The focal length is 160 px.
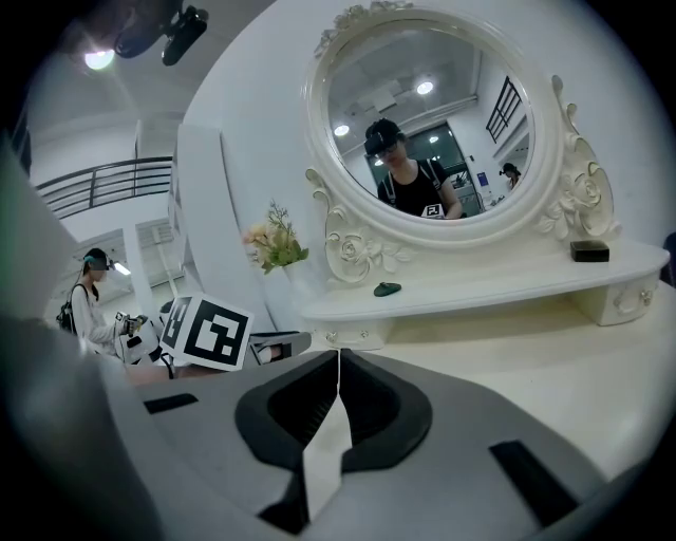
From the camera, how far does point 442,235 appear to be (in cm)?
24.7

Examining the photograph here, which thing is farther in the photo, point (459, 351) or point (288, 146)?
point (288, 146)

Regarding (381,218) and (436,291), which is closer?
(436,291)

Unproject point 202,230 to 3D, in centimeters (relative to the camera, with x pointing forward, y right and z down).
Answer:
(56.4, -59.9, -17.8)

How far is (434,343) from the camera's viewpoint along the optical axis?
23.3 cm

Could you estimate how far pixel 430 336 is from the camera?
255 millimetres

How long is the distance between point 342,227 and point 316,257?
0.512 ft

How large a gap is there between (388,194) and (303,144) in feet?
0.99

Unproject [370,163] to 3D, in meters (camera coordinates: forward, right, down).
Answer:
(0.301, 0.066, -0.232)

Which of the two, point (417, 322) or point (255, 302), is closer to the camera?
point (417, 322)

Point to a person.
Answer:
[91,300]

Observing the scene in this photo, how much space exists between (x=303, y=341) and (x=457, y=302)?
0.22m

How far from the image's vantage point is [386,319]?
27.8 centimetres

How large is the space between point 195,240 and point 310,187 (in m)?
0.55

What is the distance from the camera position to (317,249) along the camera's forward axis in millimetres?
477

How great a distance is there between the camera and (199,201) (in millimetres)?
555

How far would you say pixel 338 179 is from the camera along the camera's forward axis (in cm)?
31.9

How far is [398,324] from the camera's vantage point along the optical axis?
0.32 meters
